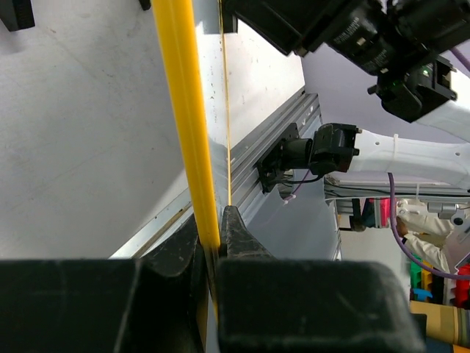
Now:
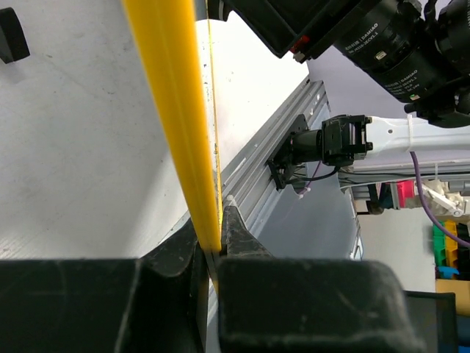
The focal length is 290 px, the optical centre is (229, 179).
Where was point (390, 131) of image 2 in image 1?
[377, 143]
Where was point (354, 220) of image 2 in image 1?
[336, 234]
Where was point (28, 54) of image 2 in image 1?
[33, 25]
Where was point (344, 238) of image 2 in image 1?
[325, 250]
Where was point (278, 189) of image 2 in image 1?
[264, 192]
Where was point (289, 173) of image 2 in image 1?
[276, 177]
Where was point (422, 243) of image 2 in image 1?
[400, 264]
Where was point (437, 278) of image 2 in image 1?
[411, 299]
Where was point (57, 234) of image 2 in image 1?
[42, 205]
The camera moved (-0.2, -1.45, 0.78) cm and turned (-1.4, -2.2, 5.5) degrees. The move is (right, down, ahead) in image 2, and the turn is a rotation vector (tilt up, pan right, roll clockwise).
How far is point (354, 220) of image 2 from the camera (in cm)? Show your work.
Match in image 1: (336, 234)
Lens distortion: small
Without the rotation = (336, 234) rotated by (1.4, 2.2, -5.5) degrees = (353, 216)
Shift in y = 216 - 220 = -4 px, too small to triangulate
Depth ≈ 100.3 cm
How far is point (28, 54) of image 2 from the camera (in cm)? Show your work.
Match in image 1: (33, 25)
Lens distortion: small
Without the rotation = (33, 25) rotated by (1.4, 2.2, -5.5) degrees = (33, 39)
Shift in y = 39 - 54 = -15 px
Pixels from centre = 39 - 179 = -140 px
Depth = (focal length * move down - pixels from centre * move ahead) / shift = (290 * (-1.45) - (-140) * 0.78) / (-15) = (-420.5 - (-109.2)) / (-15) = -311.3 / (-15) = 20.8 cm
